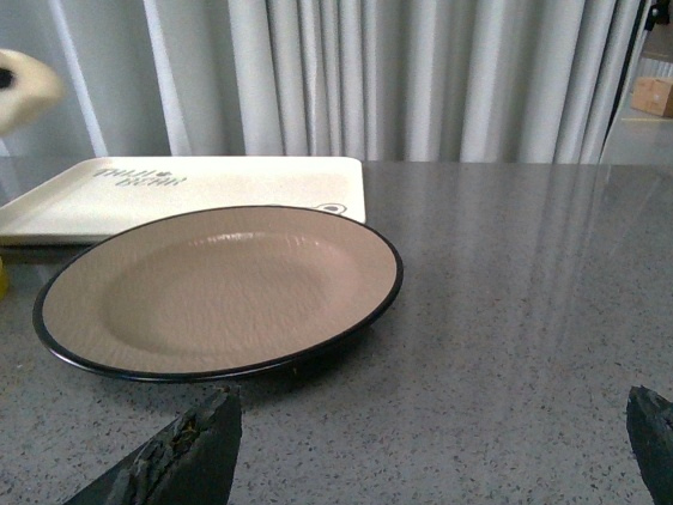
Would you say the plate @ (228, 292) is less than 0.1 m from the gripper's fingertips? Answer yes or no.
no

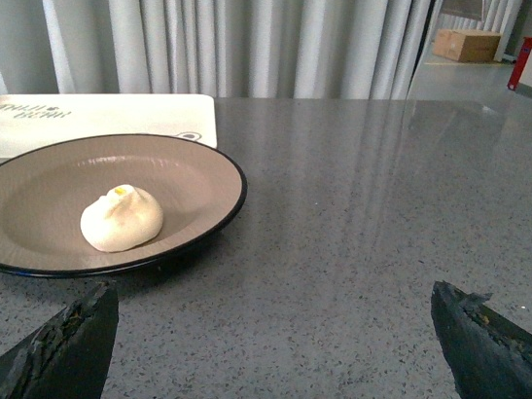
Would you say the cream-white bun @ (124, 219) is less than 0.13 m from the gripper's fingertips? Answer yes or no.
no

